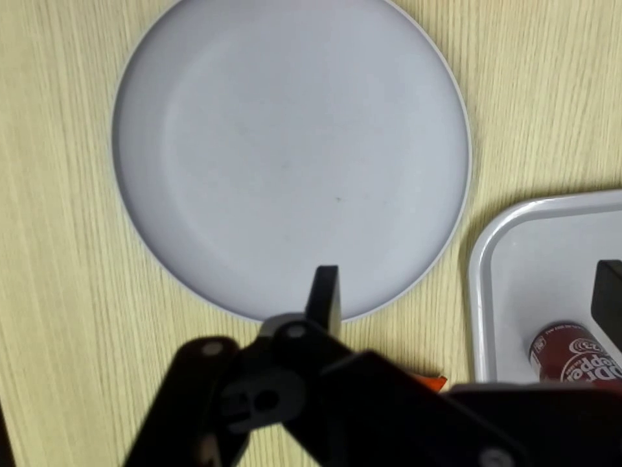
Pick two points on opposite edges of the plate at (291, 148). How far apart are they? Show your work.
Physical span: about 26.5 cm
Edge pixels: (113, 160), (470, 160)
Span in the image = 470 - 113 = 357 px
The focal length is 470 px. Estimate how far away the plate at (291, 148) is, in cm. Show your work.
Depth = focal length * physical span / span in the image = 470 * 26.5 / 357 = 34.9 cm
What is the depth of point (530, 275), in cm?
38.5
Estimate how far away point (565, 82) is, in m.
0.346
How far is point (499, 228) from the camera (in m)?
0.361
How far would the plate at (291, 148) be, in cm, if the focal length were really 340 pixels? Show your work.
Depth = focal length * physical span / span in the image = 340 * 26.5 / 357 = 25.2 cm
